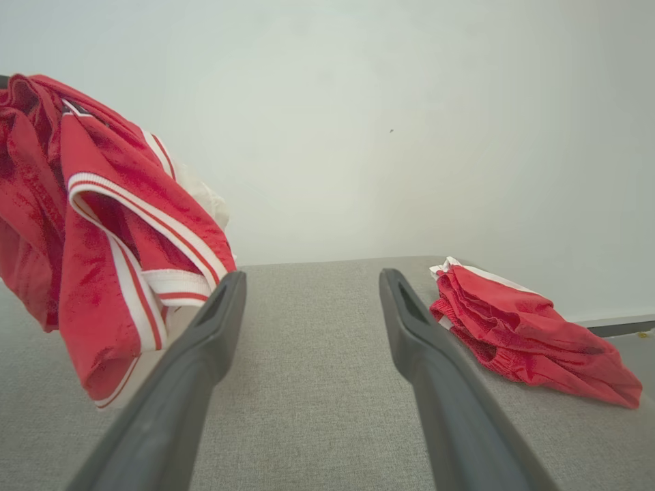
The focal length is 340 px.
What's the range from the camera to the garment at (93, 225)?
I'd say 7.7 inches.

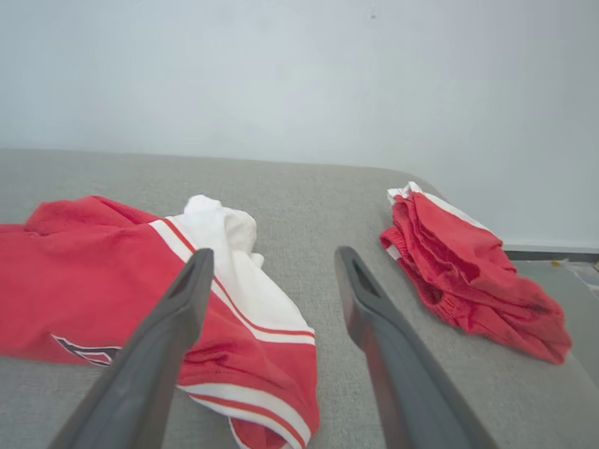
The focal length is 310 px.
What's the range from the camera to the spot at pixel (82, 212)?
I'd say 8.9 inches.

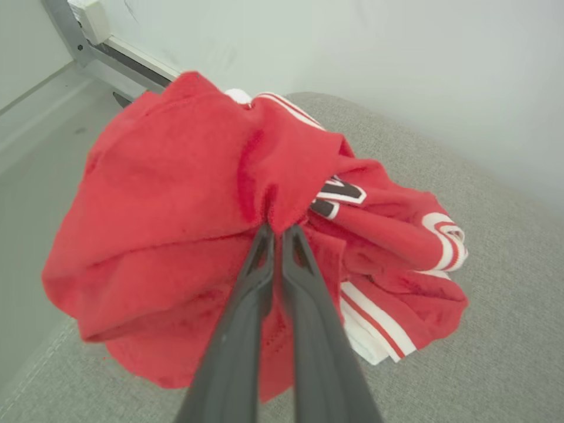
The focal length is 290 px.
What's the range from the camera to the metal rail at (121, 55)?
I'd say 22.9 inches.

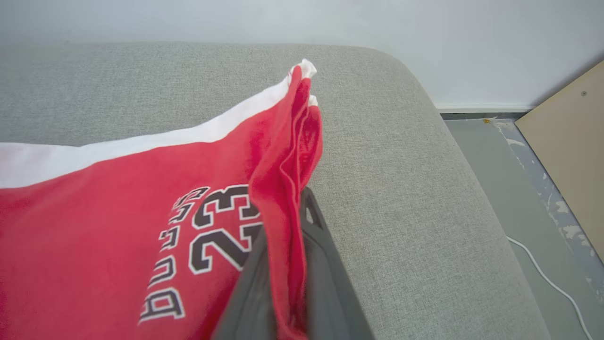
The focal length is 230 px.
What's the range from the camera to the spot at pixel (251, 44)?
I'd say 10.7 inches.

